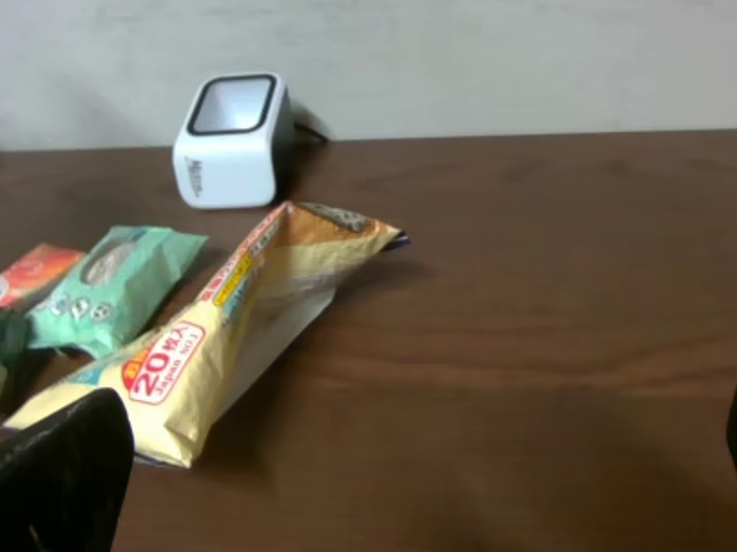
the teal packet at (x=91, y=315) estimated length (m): 0.103
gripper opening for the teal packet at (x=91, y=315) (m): 0.059
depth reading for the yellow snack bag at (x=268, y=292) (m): 0.319
